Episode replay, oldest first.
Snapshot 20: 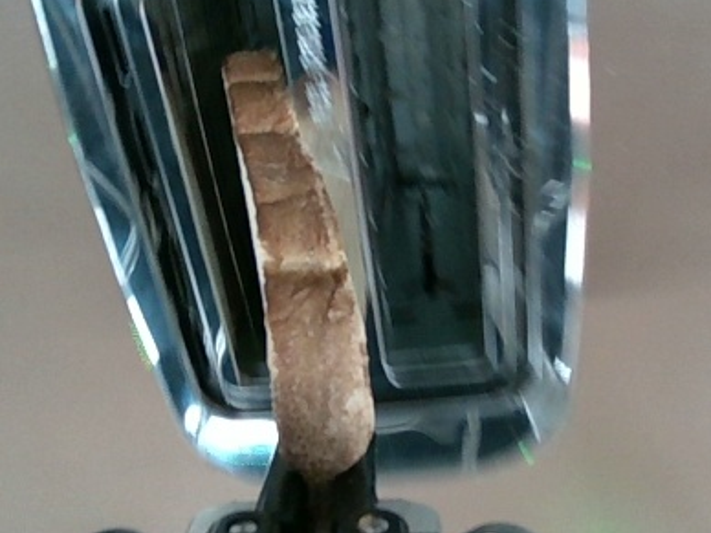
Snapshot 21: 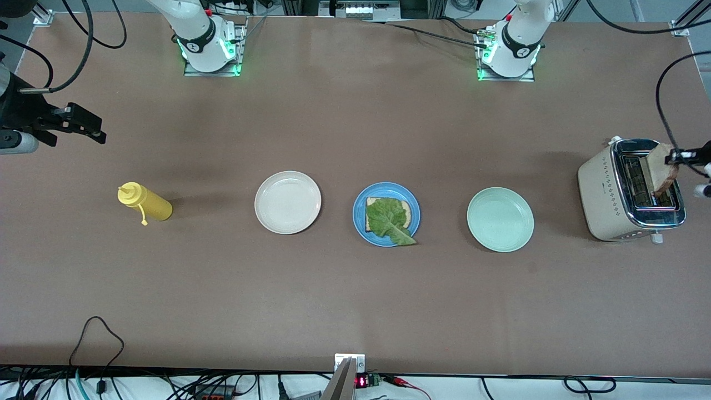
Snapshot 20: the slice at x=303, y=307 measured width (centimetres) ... 1.8
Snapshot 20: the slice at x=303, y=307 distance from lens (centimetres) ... 14.5
